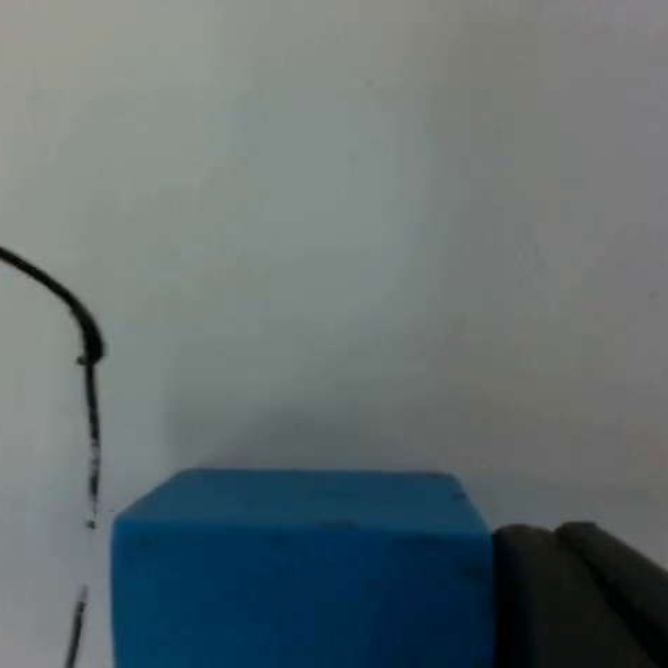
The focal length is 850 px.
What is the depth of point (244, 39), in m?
0.16
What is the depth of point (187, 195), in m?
0.17
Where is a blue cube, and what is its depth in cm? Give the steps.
Location: (245, 569)
Opposite edges: (112, 568), (491, 568)
Size in pixels = 491 - 112 = 379 px
Physical size ≈ 4.9 cm
Distance = focal length × physical size / size in pixels = 850 × 4.9 / 379 = 11.0 cm
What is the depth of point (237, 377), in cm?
16.4
